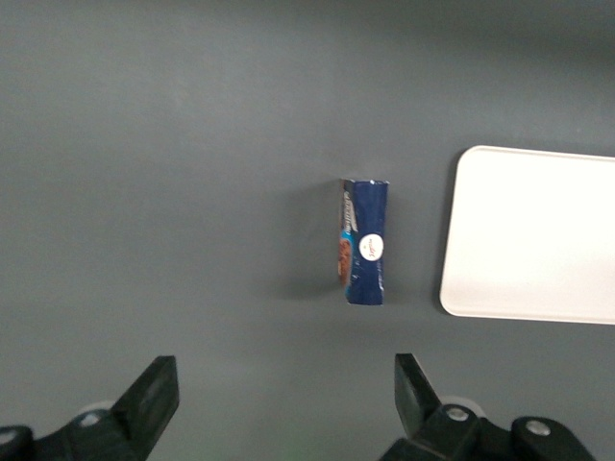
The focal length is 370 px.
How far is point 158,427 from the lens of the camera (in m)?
0.13

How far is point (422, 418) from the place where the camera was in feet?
0.36

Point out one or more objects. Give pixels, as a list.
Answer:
- cookie box (366, 242)
- tray (539, 236)

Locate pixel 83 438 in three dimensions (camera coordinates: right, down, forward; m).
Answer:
(-0.059, 0.053, 0.096)

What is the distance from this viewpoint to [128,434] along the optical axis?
10.8 centimetres

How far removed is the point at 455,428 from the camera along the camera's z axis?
9.5 cm

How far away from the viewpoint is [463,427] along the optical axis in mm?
96

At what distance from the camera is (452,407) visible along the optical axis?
105 mm

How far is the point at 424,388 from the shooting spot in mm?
117

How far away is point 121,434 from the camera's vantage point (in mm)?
95

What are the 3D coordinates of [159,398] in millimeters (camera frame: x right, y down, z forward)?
(-54, 58, 132)
